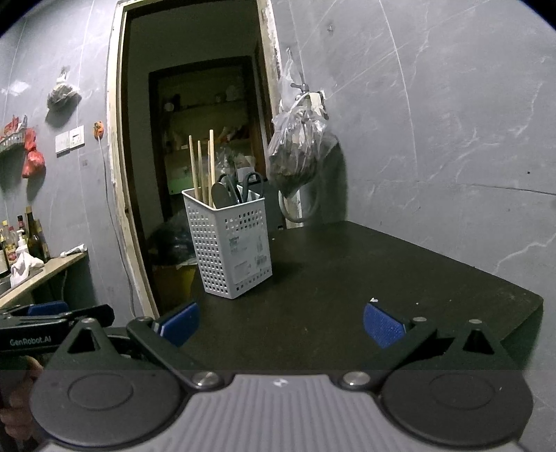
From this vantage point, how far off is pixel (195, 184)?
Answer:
15.6 inches.
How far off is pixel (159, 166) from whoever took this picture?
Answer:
79.6 inches.
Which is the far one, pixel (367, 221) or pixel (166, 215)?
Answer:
Pixel (166, 215).
